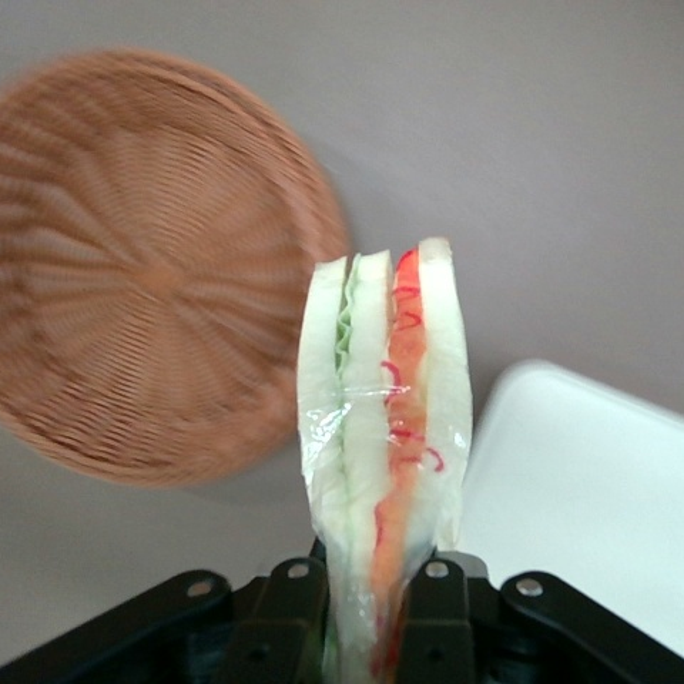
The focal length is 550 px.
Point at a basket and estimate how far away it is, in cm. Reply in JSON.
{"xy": [121, 271], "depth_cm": 41.3}
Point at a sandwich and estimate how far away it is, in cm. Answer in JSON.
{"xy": [386, 426], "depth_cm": 13.3}
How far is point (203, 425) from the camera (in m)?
0.423
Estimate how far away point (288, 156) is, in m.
0.357
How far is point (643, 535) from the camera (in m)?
0.455
